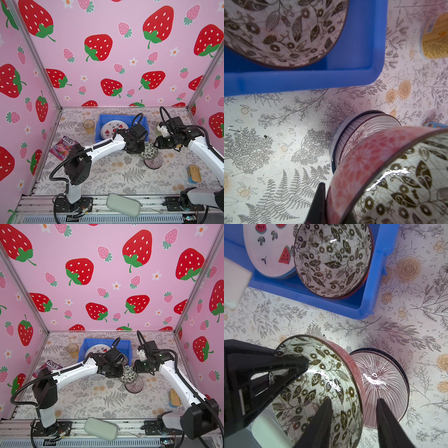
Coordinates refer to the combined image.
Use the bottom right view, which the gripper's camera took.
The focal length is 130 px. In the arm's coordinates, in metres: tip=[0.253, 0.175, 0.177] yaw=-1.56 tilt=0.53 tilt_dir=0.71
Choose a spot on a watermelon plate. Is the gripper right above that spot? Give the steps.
Watermelon plate: pixel (264, 255)
Going straight down, the gripper lands at: (356, 400)
Gap right in the image ≈ -0.253 m
Gap up in the image ≈ 0.196 m
Image right, in the arm's axes = (cos(yaw), sin(yaw)) = (cos(-1.56), sin(-1.56)) = (0.011, -1.000)
Image up, in the arm's axes = (-sin(yaw), cos(yaw)) = (1.000, 0.011)
Move = gap right · image right + gap up · image up = -0.253 · (0.011, -1.000) + 0.196 · (1.000, 0.011) = (0.193, 0.255) m
Target = tip + move = (0.253, 0.175) + (0.193, 0.255) = (0.446, 0.430) m
Distance to move = √(0.193² + 0.255²) = 0.320 m
Lined up (within 0.02 m)? 0.320 ≥ 0.02, so no
